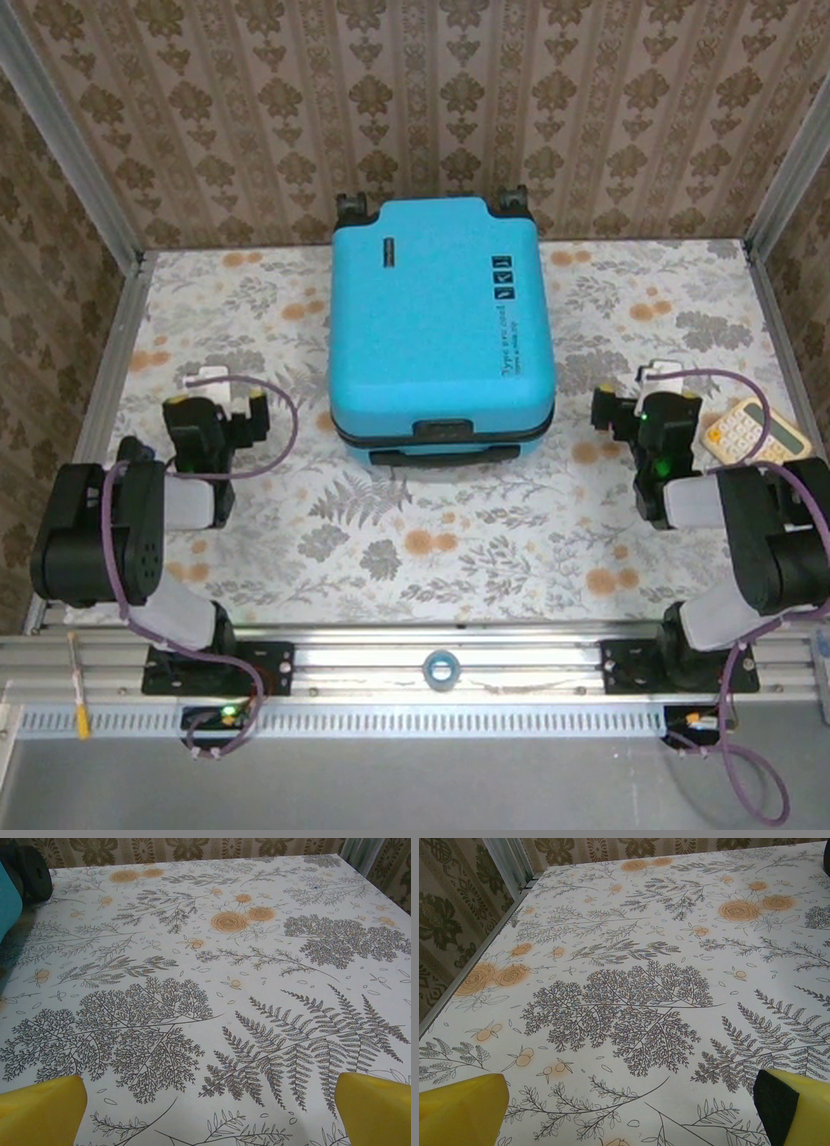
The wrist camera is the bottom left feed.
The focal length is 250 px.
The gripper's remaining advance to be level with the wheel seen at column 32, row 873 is 242 millimetres.
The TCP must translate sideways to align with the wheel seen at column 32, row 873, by 197 millimetres to the left.
